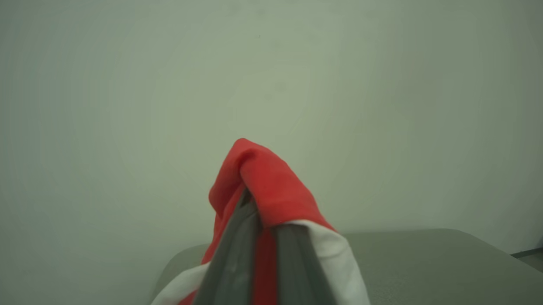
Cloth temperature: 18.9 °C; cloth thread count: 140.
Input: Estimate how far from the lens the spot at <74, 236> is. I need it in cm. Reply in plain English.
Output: The camera is separated from the spot at <74, 236> by 55.1 centimeters.
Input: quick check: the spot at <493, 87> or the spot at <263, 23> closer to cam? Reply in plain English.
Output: The nearer to the camera, of the spot at <493, 87> and the spot at <263, 23>, is the spot at <263, 23>.
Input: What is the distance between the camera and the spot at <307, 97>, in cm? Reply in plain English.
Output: The z-distance from the camera to the spot at <307, 97> is 55.5 centimeters.
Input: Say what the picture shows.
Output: The picture shows a red and white cloth bunched around a gripper in front of a grey surface and a pale wall.
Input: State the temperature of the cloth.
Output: 18.9 °C
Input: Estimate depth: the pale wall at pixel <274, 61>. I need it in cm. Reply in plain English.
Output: Seen from the camera, the pale wall at pixel <274, 61> lies at a depth of 51.9 centimeters.
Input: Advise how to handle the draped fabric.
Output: Keep a firm pinch on the fabric and move it slowly so it doesn't slip or snag.
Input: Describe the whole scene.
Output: A red and white piece of fabric hangs over dark gripper fingers at the bottom of the view. Behind it is a grey surface with rounded corners, set against a plain, pale greenish wall.
